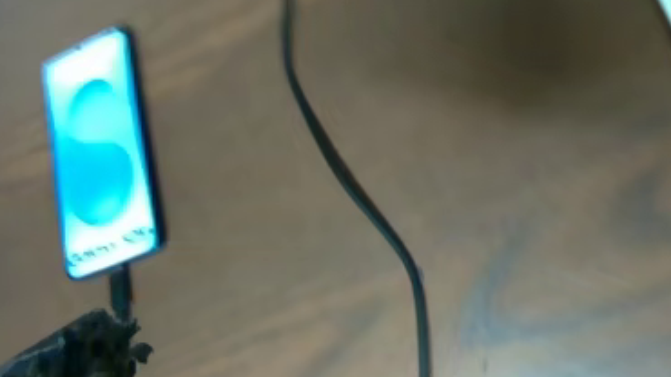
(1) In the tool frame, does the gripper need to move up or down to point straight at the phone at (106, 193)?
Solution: down
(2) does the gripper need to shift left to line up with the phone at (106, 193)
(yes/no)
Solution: yes
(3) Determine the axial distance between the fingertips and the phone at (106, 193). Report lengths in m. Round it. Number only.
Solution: 0.25
